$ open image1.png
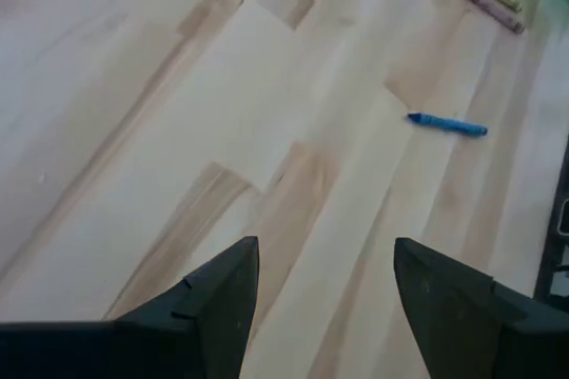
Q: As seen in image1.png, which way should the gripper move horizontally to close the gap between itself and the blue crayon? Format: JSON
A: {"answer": "right"}
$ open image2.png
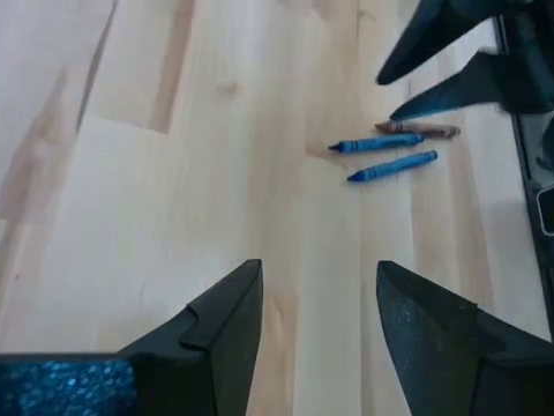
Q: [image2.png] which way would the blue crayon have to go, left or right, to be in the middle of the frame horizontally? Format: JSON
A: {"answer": "left"}
